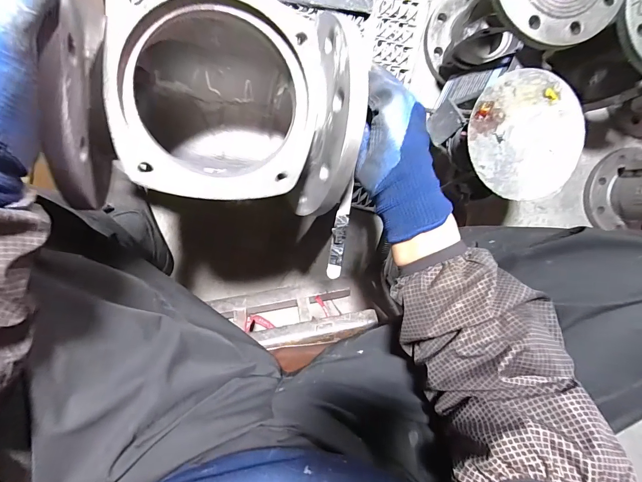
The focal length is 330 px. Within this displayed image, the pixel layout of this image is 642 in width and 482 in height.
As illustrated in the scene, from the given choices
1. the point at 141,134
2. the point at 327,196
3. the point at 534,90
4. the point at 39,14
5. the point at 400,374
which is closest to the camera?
the point at 39,14

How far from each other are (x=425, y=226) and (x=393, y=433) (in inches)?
8.02

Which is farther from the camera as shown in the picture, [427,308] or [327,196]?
[327,196]

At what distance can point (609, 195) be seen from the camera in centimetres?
70.5

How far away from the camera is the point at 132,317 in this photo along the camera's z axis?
11.71 inches

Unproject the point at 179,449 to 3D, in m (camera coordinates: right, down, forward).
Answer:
(-0.120, 0.177, 0.280)

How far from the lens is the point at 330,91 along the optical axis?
28.8 centimetres

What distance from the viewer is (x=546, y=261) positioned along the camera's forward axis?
318 mm

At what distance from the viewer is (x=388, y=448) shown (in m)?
0.313

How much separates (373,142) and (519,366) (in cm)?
20.8

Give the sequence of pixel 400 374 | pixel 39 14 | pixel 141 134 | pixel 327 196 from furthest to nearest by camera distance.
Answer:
pixel 400 374 → pixel 327 196 → pixel 141 134 → pixel 39 14

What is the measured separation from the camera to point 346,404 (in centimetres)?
33.2

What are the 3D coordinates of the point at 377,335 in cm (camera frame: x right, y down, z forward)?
(6.4, 10.9, 37.9)

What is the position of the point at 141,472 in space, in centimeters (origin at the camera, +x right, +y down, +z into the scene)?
(-14.9, 19.2, 27.3)

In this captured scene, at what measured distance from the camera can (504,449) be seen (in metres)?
0.204

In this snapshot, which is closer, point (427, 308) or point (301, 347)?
point (427, 308)

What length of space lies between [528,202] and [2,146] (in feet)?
2.708

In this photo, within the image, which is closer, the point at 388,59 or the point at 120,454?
the point at 120,454

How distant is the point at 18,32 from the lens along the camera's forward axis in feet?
0.509

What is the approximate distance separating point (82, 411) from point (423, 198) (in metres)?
0.313

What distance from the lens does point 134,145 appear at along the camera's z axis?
246mm

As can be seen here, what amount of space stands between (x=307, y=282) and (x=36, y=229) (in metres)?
0.515

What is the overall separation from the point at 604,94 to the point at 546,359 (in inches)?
22.69
